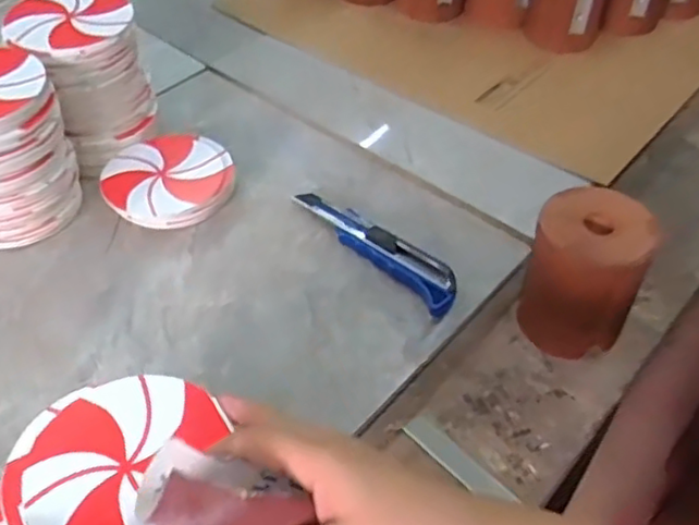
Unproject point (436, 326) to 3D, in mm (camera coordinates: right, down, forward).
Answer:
(64, 47, 526)

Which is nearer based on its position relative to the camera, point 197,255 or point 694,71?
point 197,255

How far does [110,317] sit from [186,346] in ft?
0.209

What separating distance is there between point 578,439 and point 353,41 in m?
0.510

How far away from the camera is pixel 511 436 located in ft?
1.588

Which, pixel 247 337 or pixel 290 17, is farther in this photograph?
pixel 290 17

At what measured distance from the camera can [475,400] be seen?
503mm

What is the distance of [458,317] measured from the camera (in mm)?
531

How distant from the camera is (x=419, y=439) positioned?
48.0 centimetres

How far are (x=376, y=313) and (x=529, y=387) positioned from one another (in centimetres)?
12.3

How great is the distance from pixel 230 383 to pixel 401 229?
0.197 metres

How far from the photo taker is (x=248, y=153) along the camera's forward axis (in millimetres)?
659

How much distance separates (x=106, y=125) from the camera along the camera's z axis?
0.603 meters

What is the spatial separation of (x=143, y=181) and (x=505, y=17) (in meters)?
0.486

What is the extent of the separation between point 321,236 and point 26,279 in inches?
9.09

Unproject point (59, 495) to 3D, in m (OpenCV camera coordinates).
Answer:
(-0.137, 0.110, 0.336)

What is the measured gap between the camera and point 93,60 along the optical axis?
22.10 inches

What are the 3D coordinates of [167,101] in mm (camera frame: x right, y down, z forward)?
(-183, -161, 715)

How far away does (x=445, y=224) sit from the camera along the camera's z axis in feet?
1.940

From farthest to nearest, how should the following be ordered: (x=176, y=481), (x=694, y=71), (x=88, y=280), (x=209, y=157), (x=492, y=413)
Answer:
(x=694, y=71), (x=209, y=157), (x=88, y=280), (x=492, y=413), (x=176, y=481)

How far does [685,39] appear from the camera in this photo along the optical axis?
32.36 inches

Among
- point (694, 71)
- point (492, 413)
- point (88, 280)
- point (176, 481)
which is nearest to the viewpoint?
point (176, 481)

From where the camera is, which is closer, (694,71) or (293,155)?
(293,155)
